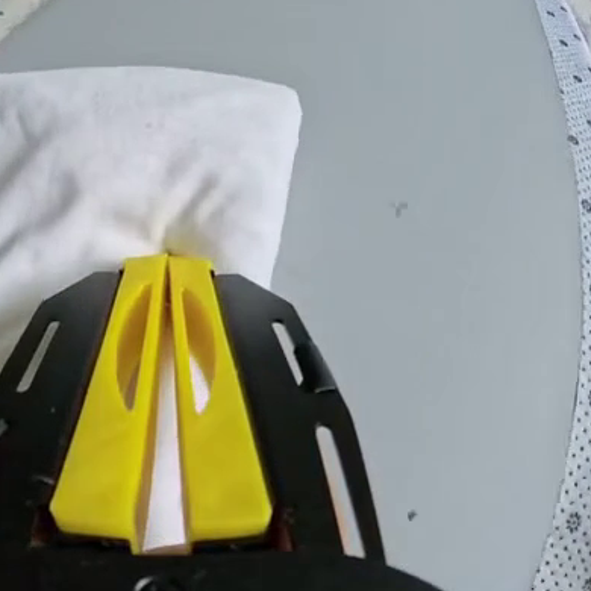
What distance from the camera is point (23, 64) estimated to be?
268 mm

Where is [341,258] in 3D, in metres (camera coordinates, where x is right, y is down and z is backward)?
(0.025, -0.019, -0.232)

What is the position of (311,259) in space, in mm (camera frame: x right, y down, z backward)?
(9, -18, -227)

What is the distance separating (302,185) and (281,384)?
18.2 centimetres

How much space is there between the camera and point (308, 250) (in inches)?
9.03

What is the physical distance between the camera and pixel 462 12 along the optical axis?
404mm

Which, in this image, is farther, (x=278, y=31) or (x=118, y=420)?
(x=278, y=31)

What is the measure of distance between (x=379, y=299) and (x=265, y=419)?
0.160 meters

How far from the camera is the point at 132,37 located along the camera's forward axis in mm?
300

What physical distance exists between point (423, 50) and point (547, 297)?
235mm

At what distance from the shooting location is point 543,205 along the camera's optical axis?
28.2cm

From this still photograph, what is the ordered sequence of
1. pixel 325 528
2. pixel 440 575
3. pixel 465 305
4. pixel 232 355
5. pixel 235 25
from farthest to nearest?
pixel 235 25 > pixel 465 305 > pixel 440 575 > pixel 232 355 > pixel 325 528

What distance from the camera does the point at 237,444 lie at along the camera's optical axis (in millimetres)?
72

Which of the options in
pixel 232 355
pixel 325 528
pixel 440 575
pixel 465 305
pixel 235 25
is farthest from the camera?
pixel 235 25

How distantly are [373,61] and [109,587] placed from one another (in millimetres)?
366

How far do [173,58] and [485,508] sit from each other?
1.178 feet

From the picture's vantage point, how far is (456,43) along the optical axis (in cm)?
37.0

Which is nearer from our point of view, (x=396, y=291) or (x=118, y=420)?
(x=118, y=420)

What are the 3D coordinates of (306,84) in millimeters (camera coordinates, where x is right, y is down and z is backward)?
(15, -152, -295)

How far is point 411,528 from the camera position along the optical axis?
19.2cm

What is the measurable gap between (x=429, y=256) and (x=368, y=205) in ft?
0.150

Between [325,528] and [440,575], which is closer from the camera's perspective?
[325,528]

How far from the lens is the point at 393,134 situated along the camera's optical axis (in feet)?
0.924
